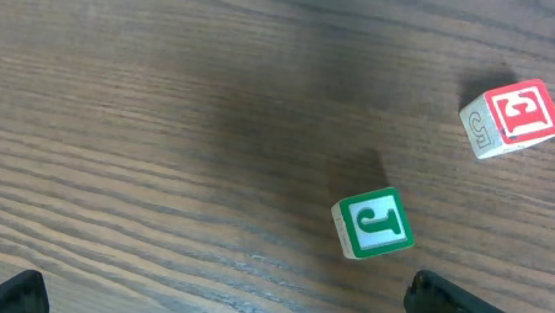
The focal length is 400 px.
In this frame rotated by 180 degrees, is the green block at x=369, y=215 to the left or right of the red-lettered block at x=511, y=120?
right
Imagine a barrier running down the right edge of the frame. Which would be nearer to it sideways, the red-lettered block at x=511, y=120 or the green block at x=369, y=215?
the red-lettered block
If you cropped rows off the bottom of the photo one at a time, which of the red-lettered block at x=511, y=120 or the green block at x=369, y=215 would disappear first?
the green block
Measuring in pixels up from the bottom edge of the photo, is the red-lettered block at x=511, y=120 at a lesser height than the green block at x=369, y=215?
no
